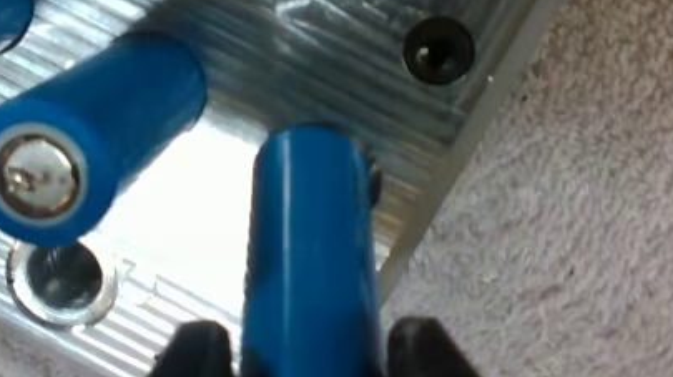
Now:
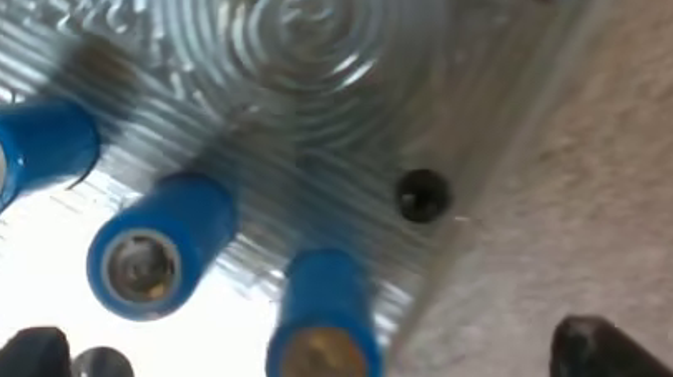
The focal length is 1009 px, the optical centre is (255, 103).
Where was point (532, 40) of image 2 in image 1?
out of view
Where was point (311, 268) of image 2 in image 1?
[293, 148]
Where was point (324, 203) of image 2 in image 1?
[314, 64]
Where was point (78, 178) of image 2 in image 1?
[9, 42]
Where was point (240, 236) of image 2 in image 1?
[212, 107]
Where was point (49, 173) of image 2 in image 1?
out of view
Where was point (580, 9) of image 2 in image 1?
out of view
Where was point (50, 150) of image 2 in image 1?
out of view
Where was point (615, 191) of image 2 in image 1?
out of view
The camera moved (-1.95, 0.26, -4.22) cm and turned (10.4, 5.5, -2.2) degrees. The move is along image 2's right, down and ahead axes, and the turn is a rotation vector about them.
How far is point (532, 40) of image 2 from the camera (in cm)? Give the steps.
Same point in image 1: out of view, so can't triangulate
Depth ~ 19.1 cm
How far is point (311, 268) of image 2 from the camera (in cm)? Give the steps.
Same point in image 1: (293, 148)
Lens distortion: small
Without the rotation = (293, 148) rotated by (-10.4, -5.5, 2.2) degrees = (190, 335)
Disparity in x = 190 - 311 = -121 px
Pixels from centre = 190 - 255 = -65 px
Depth = (focal length * move right - pixels from centre * move ahead) / disparity = (1009 * (-1.95) - (-65) * (-4.22)) / (-121) = (-1967.55 - 274.3) / (-121) = -2241.85 / (-121) = 18.5 cm
